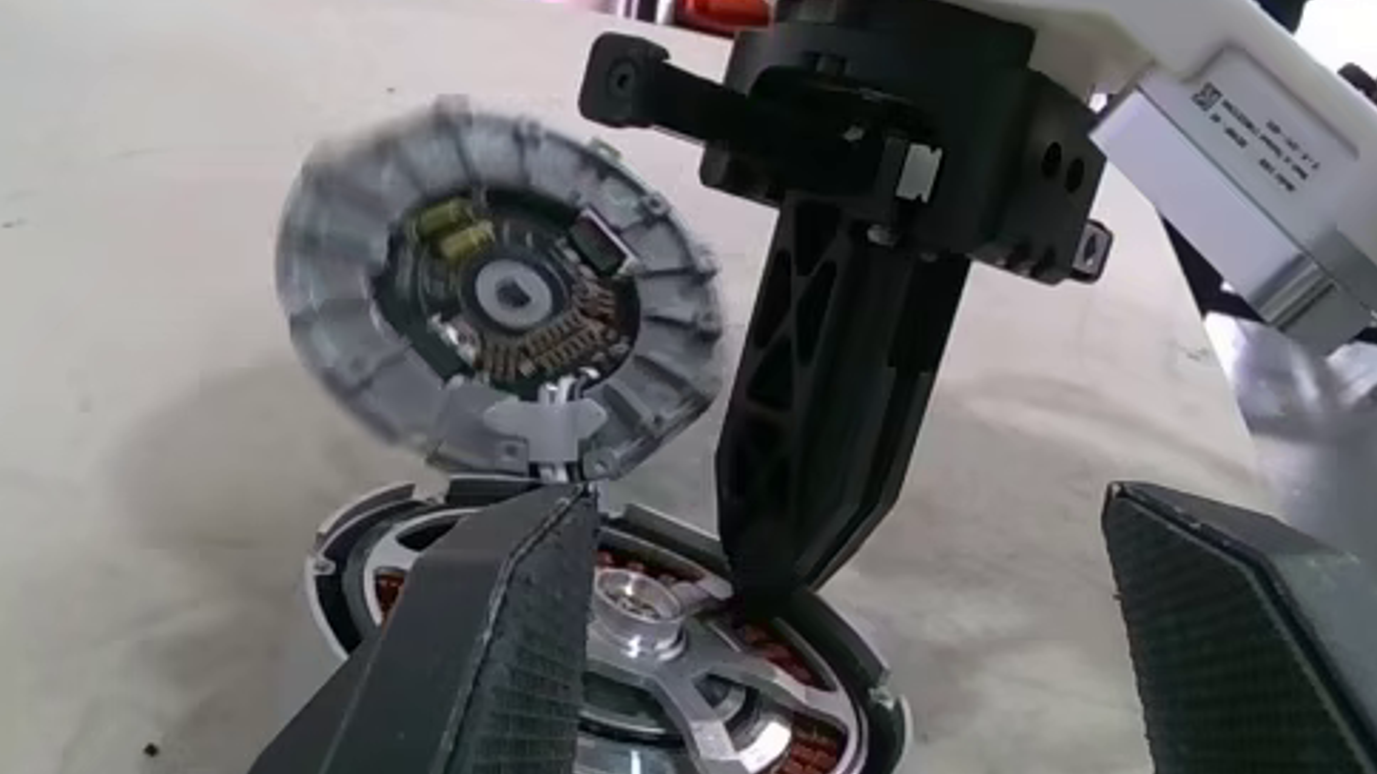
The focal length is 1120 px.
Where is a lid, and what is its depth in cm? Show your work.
Pixel: (496, 297)
Edges: (278, 233), (718, 361)
Apparent size = sqrt((718 - 278)^2 + (361 - 233)^2) = 458 px
True size: about 7.9 cm
Depth = focal length * true size / apparent size = 1120 * 7.9 / 458 = 19.3 cm
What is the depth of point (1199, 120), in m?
0.133
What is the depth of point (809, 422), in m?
0.177
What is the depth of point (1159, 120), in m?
0.136
